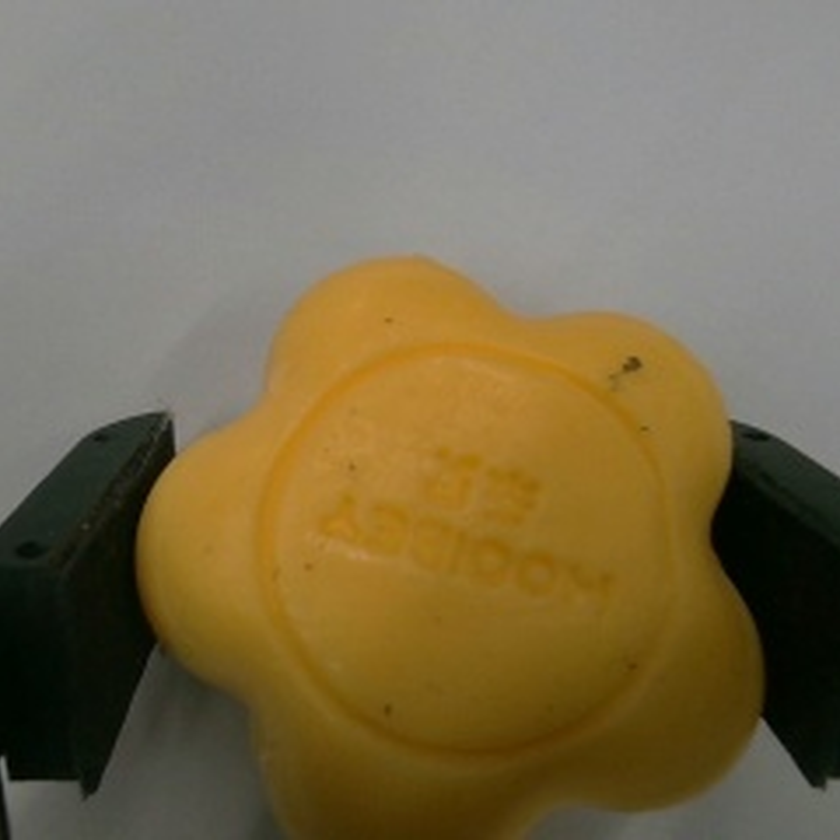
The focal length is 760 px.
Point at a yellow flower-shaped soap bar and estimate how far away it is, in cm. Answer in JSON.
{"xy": [442, 561], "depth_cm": 7.2}
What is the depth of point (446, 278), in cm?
8.6
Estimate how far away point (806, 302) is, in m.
0.12
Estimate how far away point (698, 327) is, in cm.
11.5
